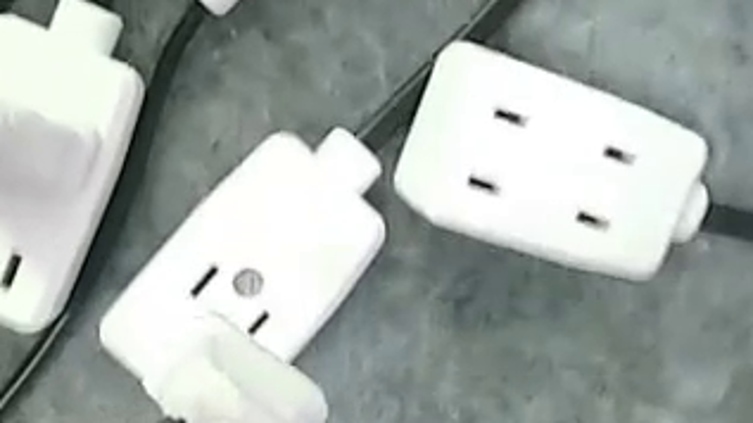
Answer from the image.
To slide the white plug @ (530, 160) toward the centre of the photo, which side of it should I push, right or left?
right
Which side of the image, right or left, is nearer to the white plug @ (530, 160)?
right
